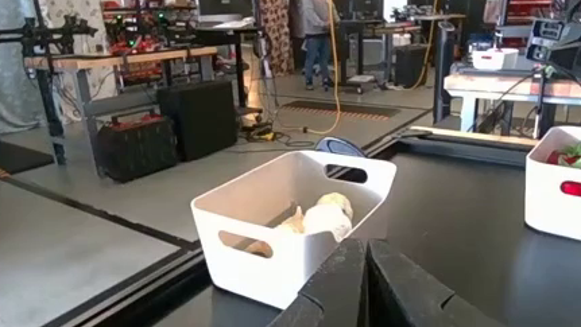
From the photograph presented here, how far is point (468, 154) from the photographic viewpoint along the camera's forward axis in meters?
0.723

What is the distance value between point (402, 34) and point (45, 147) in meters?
3.950

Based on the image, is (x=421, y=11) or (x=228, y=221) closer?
(x=228, y=221)

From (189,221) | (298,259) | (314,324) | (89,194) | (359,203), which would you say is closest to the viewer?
(314,324)

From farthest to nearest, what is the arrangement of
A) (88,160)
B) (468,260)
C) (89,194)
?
(88,160), (89,194), (468,260)

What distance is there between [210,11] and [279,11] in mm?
1314

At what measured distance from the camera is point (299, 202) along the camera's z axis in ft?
1.773

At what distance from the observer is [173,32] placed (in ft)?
12.306

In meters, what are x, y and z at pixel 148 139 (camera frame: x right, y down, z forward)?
(-1.056, -0.177, 3.394)

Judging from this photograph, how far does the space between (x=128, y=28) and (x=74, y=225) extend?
1840mm

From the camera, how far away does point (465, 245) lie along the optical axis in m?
0.451

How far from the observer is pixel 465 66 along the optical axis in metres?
1.881

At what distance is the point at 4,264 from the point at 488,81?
2.385 metres

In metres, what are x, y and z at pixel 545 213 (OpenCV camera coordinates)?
(0.283, 0.055, 0.458)

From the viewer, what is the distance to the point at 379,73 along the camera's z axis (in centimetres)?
559.1

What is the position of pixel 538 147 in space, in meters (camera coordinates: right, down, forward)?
(0.290, -0.019, 0.487)

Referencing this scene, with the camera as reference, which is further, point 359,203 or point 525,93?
point 525,93

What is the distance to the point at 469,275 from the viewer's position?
1.306 ft

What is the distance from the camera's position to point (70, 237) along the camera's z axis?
2452 millimetres

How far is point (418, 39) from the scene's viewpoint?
5.280 metres

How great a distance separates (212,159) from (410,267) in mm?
3667

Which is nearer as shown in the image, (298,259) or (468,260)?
(298,259)

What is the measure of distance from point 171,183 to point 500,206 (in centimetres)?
285.8
